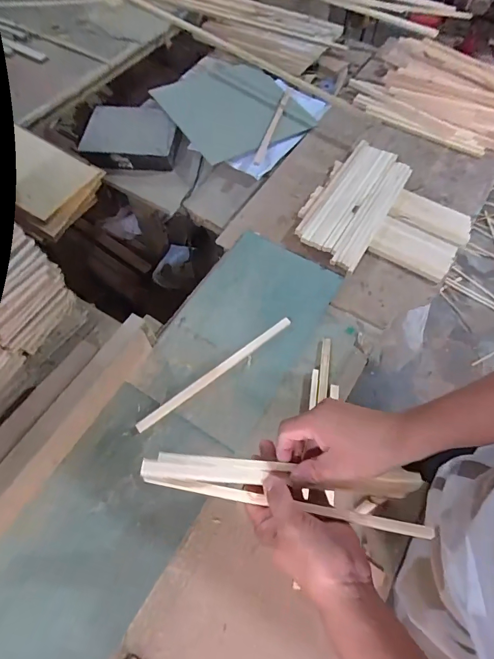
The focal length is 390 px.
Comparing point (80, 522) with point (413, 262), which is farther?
point (413, 262)

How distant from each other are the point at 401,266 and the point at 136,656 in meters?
0.714

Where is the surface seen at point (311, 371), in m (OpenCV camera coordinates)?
(0.107, 0.069, 0.640)

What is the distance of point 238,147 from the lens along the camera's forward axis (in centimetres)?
115.3

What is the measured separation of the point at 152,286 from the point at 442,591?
104.4cm

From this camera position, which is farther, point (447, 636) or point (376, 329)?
point (376, 329)

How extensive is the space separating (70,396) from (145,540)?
9.02 inches

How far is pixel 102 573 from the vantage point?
50.9 cm

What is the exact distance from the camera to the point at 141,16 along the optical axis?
1.086 m

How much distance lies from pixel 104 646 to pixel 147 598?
68 millimetres

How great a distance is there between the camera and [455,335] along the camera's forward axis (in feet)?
5.002

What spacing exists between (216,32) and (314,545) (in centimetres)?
135.0

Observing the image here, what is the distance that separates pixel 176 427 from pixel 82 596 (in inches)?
9.42

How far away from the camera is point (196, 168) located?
880 mm

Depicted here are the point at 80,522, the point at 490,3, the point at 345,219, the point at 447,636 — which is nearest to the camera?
the point at 447,636

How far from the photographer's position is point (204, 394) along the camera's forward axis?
605 millimetres

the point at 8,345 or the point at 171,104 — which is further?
the point at 171,104

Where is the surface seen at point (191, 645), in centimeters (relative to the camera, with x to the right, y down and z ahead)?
(-6.7, 38.2, 46.9)

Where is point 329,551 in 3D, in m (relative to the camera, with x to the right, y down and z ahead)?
(0.073, 0.195, 0.340)

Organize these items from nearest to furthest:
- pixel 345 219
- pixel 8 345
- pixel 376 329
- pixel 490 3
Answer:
pixel 8 345 < pixel 376 329 < pixel 345 219 < pixel 490 3

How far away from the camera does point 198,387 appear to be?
0.608 m

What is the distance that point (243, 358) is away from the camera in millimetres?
629

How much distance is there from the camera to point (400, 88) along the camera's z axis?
910mm
